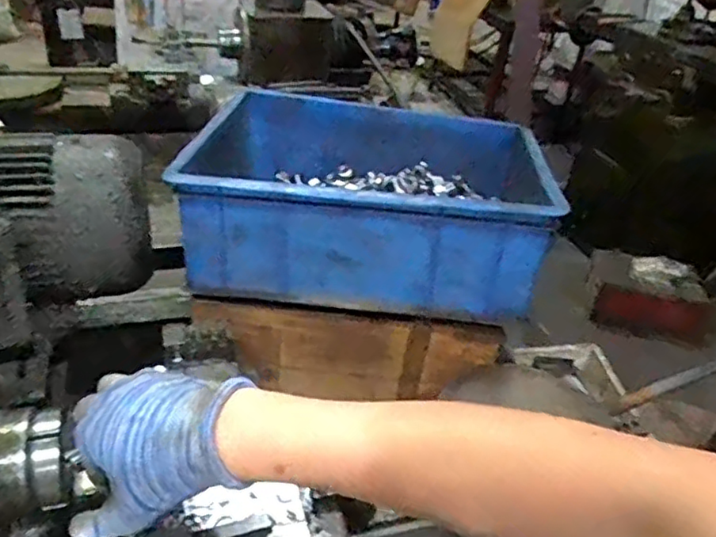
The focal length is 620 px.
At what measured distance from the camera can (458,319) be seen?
67.9 centimetres

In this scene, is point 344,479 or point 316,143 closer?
point 344,479

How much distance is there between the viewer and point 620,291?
2357 millimetres

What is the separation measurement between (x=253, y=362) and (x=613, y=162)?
2.166m

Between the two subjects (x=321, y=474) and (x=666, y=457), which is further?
(x=321, y=474)

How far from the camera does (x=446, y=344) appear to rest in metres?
0.717

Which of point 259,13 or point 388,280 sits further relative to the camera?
point 259,13

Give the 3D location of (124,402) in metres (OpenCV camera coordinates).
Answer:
(-0.136, 0.078, 0.359)

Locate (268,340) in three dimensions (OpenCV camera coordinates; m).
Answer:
(-0.104, 0.083, 0.715)

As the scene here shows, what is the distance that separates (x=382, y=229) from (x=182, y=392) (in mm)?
307

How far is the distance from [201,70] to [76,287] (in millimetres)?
832

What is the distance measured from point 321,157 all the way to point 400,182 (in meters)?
0.164

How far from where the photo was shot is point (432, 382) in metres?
0.747

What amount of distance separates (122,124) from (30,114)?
173 mm

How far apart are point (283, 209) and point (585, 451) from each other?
1.305ft

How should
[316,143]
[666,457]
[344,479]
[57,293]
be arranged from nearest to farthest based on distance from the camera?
1. [666,457]
2. [344,479]
3. [57,293]
4. [316,143]

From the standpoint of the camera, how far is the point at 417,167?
851 millimetres

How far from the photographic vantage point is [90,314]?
0.908 meters

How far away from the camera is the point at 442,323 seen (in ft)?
2.254

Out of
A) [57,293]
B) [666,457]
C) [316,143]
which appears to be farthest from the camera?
[316,143]

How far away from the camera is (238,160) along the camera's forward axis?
853 mm

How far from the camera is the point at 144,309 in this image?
93.3 centimetres

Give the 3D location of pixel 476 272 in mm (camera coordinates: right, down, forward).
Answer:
(124, 5, 646)
